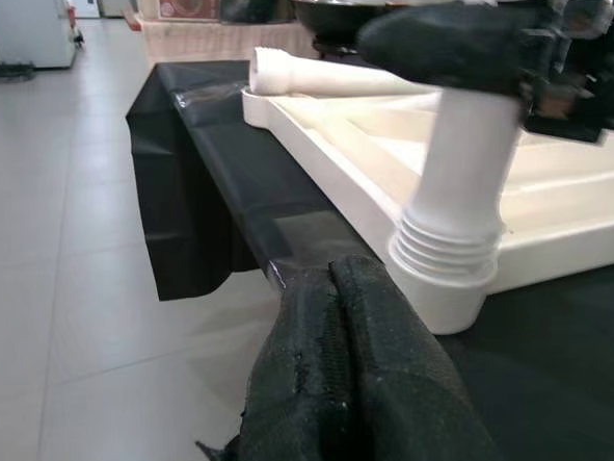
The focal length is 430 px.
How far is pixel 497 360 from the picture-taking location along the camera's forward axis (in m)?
0.215

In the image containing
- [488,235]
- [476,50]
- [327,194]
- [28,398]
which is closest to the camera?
[476,50]

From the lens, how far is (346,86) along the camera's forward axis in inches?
17.77

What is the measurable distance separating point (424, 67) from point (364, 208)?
135mm

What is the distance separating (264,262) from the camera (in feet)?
0.938

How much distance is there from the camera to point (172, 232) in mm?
866

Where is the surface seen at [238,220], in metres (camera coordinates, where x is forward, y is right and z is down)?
(0.335, -0.055, -0.008)

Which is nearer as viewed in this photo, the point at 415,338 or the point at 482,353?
the point at 415,338

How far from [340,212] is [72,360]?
2.908 ft

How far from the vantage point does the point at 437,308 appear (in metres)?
0.209

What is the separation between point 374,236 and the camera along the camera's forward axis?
281 millimetres

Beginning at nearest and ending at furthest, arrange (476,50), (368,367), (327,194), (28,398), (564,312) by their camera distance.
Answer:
(368,367) → (476,50) → (564,312) → (327,194) → (28,398)

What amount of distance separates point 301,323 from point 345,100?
16.16 inches

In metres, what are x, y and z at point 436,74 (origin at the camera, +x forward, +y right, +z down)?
(0.165, 0.051, -0.061)

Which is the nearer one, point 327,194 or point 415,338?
point 415,338

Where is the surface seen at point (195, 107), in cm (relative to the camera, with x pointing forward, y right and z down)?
(49.7, -13.2, -14.5)

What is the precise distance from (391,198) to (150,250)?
0.729m

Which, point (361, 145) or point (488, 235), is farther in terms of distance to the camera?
point (361, 145)

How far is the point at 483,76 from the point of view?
6.23 inches

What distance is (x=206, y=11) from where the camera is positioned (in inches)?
45.08

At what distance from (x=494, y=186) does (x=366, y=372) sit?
150mm

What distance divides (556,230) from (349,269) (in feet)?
0.702

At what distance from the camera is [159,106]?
28.83 inches
